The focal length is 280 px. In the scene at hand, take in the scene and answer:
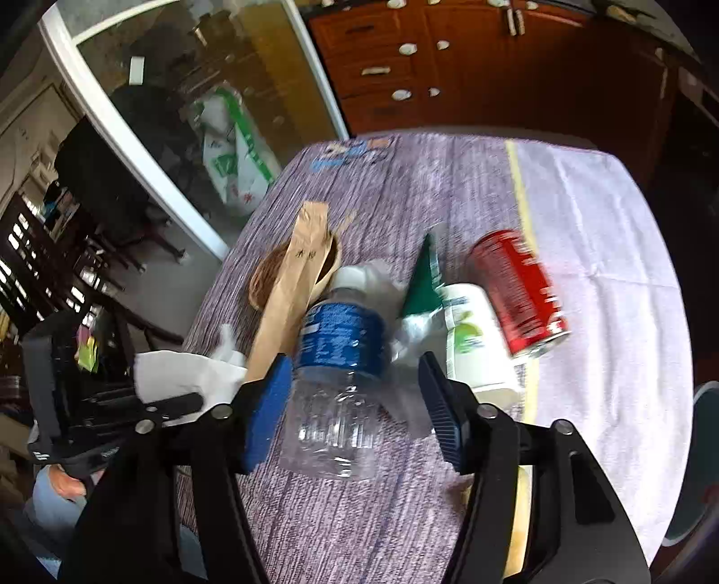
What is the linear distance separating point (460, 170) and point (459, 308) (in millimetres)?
230

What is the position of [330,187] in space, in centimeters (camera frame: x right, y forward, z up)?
(-3.4, 35.9, 14.0)

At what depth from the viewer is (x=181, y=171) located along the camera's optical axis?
1009 mm

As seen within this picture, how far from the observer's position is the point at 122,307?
64.4cm

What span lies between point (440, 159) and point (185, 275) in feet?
4.09

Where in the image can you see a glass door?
[180, 112]

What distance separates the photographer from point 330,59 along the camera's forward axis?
2.880 ft

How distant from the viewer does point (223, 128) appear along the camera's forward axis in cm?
77.4

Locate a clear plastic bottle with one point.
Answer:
(342, 360)

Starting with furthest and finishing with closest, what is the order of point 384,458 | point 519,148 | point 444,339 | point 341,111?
point 341,111
point 519,148
point 384,458
point 444,339

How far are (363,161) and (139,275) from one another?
1674 mm

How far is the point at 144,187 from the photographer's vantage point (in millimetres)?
384

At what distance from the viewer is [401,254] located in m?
0.26

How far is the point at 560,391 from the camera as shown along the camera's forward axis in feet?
0.52

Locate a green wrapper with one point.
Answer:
(423,279)

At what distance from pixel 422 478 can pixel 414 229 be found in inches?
8.96

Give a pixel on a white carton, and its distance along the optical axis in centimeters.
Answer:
(472, 337), 14.4 centimeters

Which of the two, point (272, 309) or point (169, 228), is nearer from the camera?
point (272, 309)

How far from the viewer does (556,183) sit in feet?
0.84

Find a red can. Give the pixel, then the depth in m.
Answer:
[517, 292], 0.159 m

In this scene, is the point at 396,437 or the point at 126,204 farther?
the point at 126,204

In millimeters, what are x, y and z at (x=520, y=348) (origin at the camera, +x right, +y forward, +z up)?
(102, 146, -36)
